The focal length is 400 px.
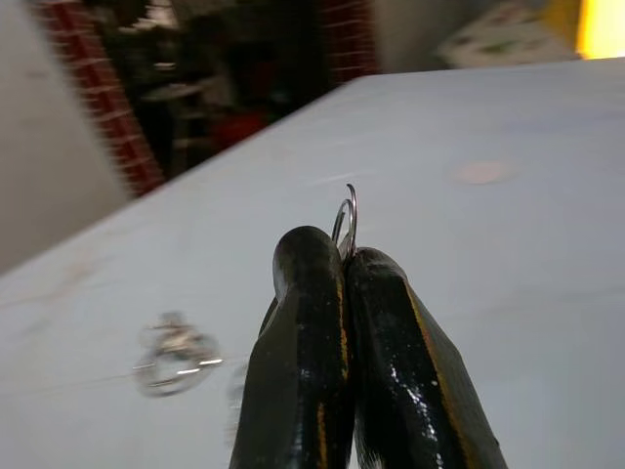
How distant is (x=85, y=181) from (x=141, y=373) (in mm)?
710

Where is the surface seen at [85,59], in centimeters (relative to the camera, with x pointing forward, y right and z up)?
(79.7, -45.1, 33.7)

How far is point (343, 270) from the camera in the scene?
85mm

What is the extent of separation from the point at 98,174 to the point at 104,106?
0.456ft

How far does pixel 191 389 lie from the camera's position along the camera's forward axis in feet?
0.74

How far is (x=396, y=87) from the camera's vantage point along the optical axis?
824mm

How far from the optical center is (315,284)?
0.07 metres

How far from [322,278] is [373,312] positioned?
0.49 inches

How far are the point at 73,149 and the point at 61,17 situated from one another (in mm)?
253

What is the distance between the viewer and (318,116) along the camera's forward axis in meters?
0.79

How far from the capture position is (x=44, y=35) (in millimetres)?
789

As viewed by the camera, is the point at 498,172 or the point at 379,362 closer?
the point at 379,362

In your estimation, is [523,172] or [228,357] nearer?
[228,357]

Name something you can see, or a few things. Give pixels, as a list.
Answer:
- thin metal ring [351,207]

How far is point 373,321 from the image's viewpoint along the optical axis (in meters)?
0.07

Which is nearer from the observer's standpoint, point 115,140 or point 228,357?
point 228,357

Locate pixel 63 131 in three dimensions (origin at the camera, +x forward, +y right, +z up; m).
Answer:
(0.806, -0.500, 0.197)

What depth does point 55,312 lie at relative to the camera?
0.34 metres
